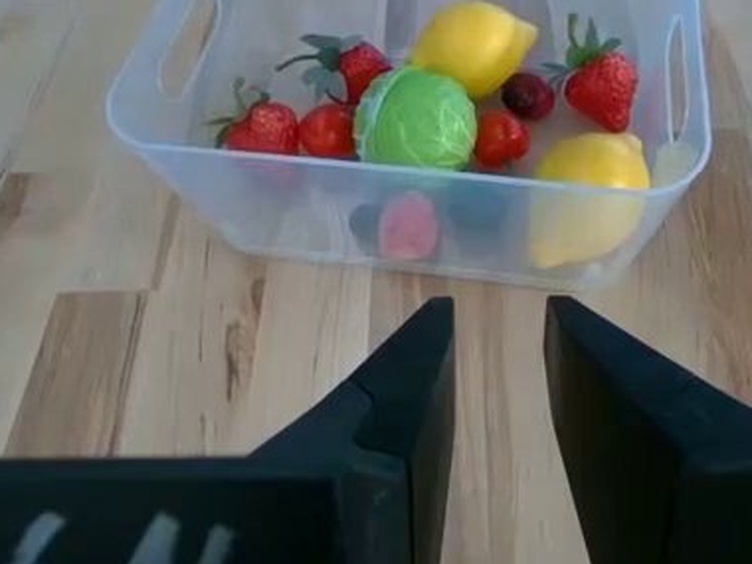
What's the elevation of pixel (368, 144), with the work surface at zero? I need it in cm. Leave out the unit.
3.6
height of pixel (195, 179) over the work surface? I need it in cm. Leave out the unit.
5.8
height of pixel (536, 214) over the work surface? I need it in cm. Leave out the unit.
5.3
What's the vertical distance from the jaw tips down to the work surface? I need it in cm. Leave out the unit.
13.4
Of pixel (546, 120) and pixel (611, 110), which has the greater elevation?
pixel (611, 110)
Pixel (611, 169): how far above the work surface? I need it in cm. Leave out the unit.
3.7
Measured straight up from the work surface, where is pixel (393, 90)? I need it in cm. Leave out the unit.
4.6
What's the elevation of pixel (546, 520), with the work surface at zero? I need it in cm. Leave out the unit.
0.0
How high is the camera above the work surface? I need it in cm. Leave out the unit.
23.7
